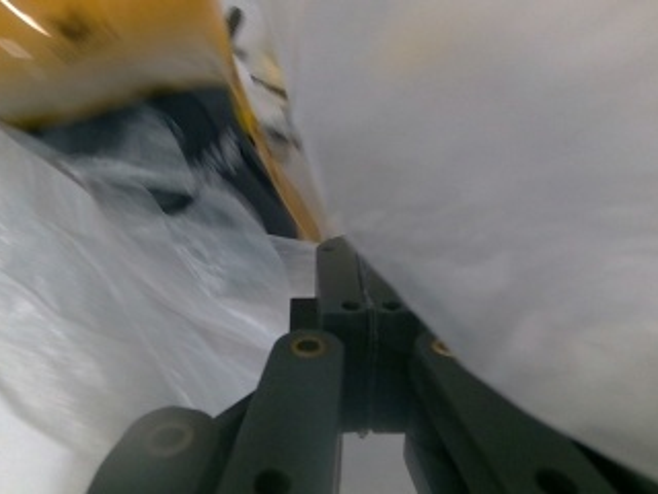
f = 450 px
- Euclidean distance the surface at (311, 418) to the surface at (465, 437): 2.0 cm
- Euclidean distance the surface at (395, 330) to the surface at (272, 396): 3.3 cm
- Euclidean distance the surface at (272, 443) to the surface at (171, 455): 1.3 cm
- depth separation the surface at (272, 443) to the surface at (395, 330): 3.2 cm
